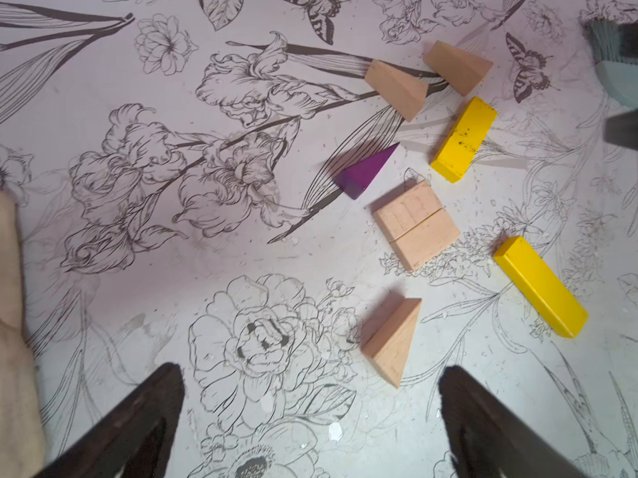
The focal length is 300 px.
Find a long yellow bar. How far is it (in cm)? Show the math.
Position in the image: (539, 284)
Edges: (527, 299), (555, 275)
Span in the image = √((555 - 527)² + (299 - 275)²) = 37 px
Actual span ≈ 3.3 cm
Distance = focal length × actual span / span in the image = 300 × 3.3 / 37 = 26.8 cm
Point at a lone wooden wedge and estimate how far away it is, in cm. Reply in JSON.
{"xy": [392, 339], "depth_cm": 22.4}
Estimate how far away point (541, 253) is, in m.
0.30
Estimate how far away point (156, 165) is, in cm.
25.8
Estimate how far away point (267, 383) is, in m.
0.23
